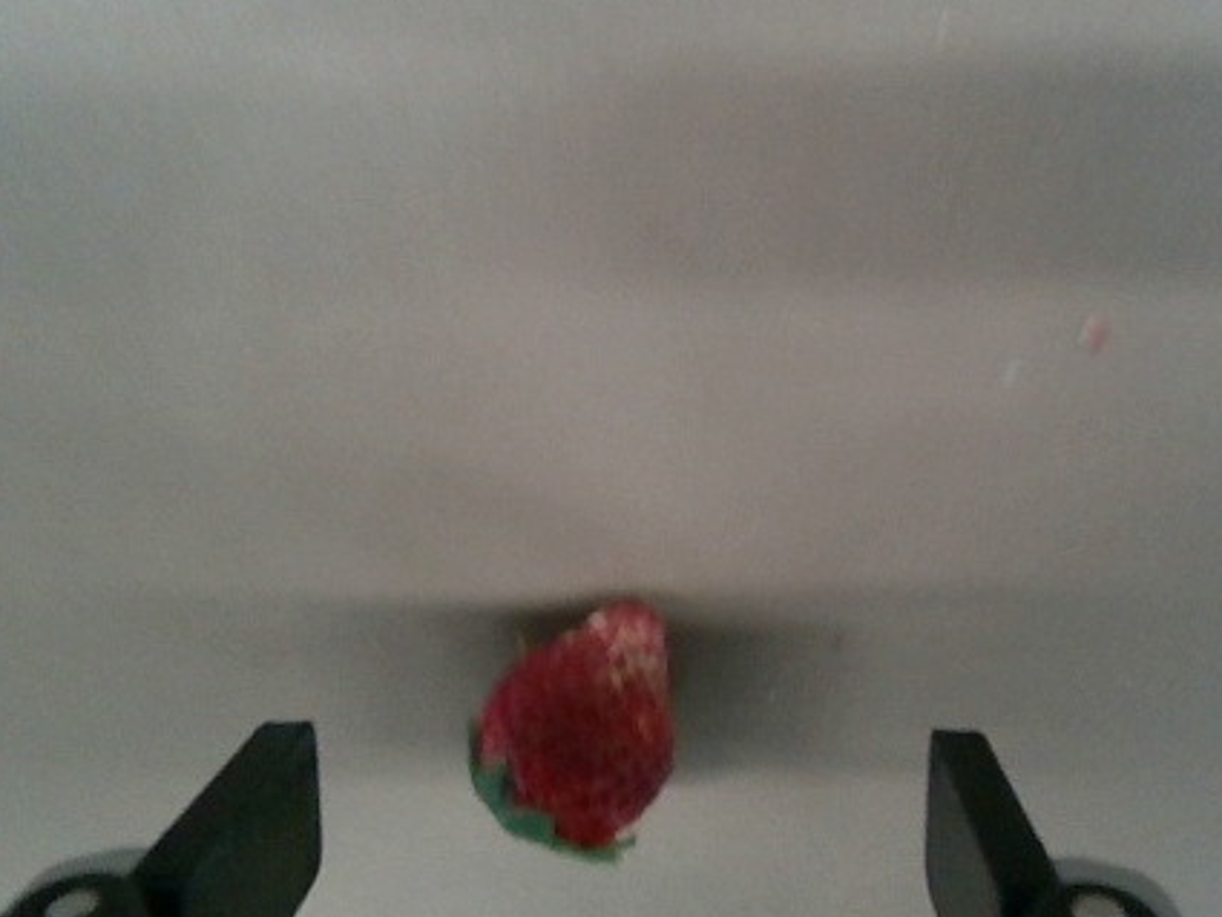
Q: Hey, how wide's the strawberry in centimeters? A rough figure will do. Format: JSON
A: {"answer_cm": 3}
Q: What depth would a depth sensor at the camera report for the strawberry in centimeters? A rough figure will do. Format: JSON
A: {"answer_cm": 16}
